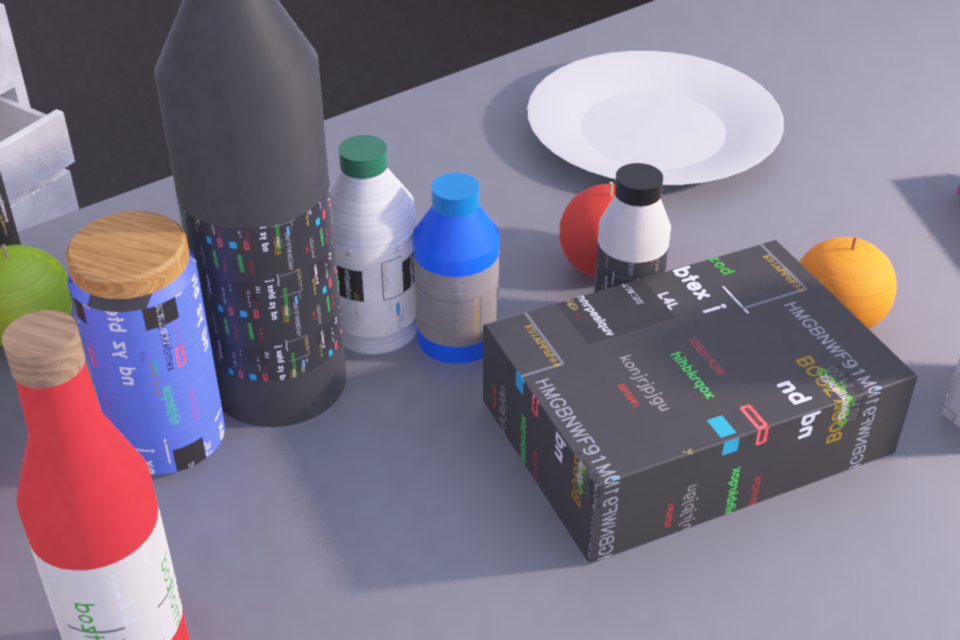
Distance of the plate near x=656, y=115 from the lens?
(A) 109.8 cm
(B) 200.2 cm
(A)
What's the camera's distance to point x=96, y=235?
(A) 152.6 cm
(B) 324.9 cm
(C) 71.7 cm
(C)
The plate near x=656, y=115 and the bottle near x=373, y=249: distance?
(A) 15.0 cm
(B) 37.8 cm
(C) 23.8 cm
(B)
In this photo, does the box near x=690, y=395 lie less than 200 cm from the point the shot was taken from?
(A) No
(B) Yes
(B)
Along the viewing direction, how far away is the bottle near x=373, y=249?
(A) 340.5 cm
(B) 166.6 cm
(C) 81.6 cm
(D) 39.9 cm
(C)
How far is point x=736, y=158 from where the picture was taken?
(A) 48.7 cm
(B) 103.2 cm
(C) 23.0 cm
(D) 218.5 cm
(B)
